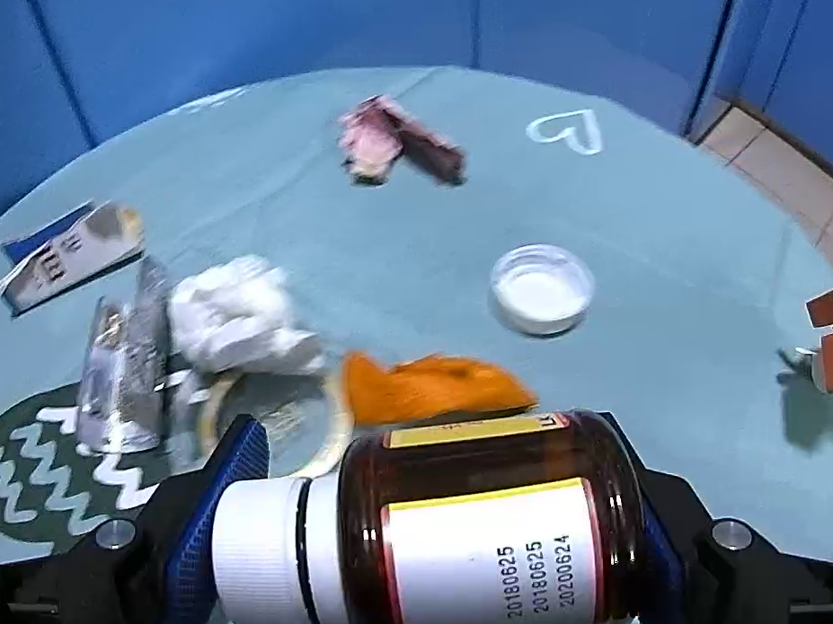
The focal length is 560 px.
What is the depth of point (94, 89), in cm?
30.7
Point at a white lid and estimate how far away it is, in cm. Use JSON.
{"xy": [541, 289], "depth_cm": 22.7}
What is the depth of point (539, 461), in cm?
8.1
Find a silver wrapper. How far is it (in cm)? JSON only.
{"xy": [128, 379], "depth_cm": 18.3}
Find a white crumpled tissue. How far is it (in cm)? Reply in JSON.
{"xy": [240, 316], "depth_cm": 18.1}
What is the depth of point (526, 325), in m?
0.220
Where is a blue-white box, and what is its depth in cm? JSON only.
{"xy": [65, 252], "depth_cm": 23.2}
